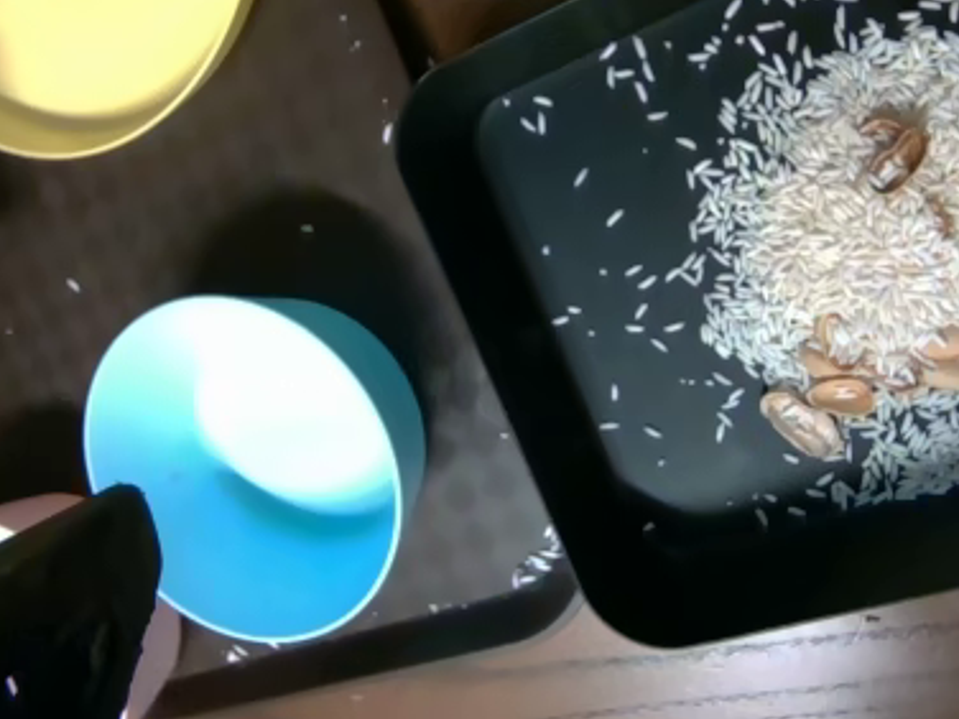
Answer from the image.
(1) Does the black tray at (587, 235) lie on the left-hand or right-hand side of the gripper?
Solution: right
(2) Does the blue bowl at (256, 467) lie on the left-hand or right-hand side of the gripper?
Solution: left
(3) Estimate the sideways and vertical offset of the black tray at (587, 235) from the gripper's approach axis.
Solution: 0.4 inches right, then 1.4 inches down
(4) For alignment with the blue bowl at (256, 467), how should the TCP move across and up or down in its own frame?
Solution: 4.6 inches left, then 5.4 inches down
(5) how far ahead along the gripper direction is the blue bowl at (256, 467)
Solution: 7.3 inches
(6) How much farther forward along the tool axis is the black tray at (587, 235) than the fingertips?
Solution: 7.1 inches
